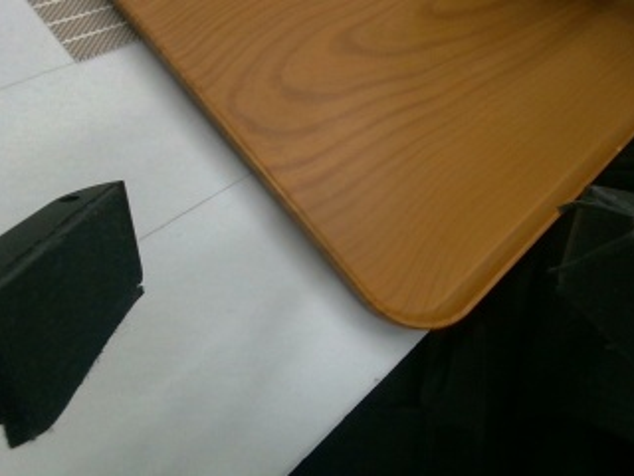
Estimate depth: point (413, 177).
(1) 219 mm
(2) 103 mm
1

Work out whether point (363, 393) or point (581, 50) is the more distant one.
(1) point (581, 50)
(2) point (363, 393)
1

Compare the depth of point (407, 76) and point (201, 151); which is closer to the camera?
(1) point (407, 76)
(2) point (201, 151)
2

